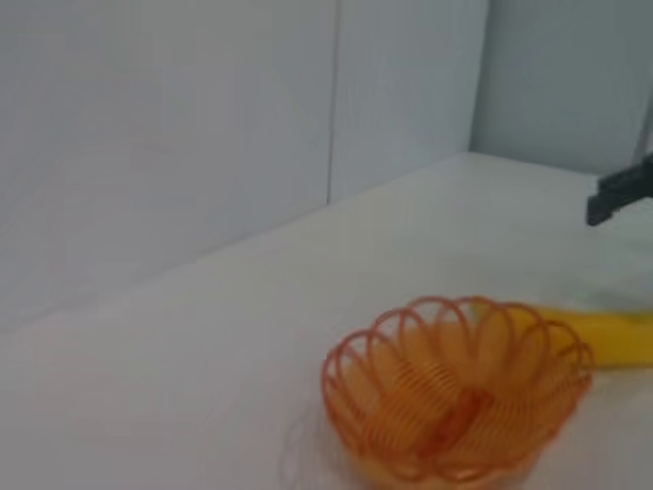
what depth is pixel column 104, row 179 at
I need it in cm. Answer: It's roughly 46.6 cm from the lens.
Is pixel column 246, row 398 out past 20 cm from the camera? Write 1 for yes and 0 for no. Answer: 1
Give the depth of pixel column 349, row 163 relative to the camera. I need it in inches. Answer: It's roughly 28.5 in from the lens.
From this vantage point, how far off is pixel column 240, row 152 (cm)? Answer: 57.1 cm.
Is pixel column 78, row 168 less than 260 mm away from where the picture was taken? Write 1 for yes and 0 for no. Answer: 0
